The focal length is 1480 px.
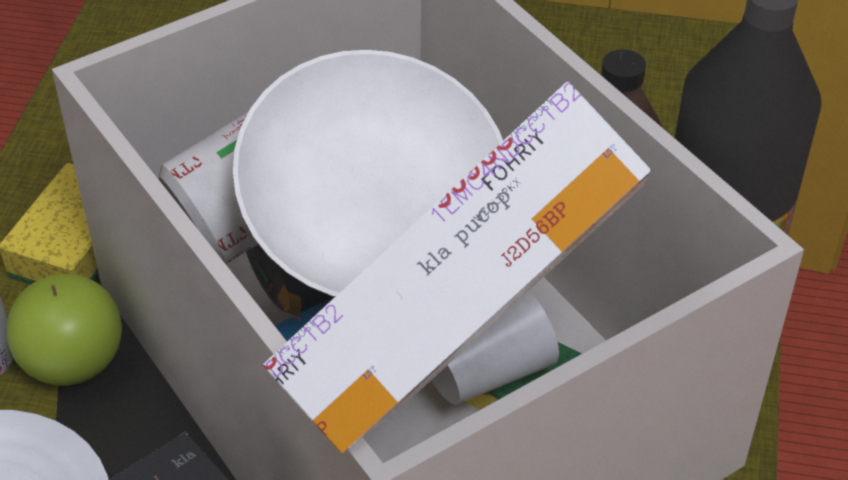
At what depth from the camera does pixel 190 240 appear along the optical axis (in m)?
0.880

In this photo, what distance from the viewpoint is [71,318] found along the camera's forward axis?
3.395 ft

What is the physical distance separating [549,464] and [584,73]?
27.5 centimetres

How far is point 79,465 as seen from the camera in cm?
101.6

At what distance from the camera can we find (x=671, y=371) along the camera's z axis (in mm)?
875

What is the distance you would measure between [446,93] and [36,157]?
434 millimetres

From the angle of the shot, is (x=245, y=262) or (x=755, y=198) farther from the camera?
(x=245, y=262)

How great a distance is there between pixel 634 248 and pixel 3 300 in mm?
484

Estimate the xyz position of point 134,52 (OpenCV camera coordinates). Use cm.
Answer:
(-19.6, -12.7, 100.6)

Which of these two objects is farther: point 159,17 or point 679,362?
point 159,17

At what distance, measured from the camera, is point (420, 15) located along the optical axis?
1147 millimetres

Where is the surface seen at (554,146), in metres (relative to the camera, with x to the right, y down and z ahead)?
(0.063, -0.045, 0.722)

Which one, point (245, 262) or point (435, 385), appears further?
point (245, 262)

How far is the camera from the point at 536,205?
0.723 meters

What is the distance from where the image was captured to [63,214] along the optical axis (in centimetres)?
115.2

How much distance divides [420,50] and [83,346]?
0.352 m

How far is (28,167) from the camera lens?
124.1 centimetres
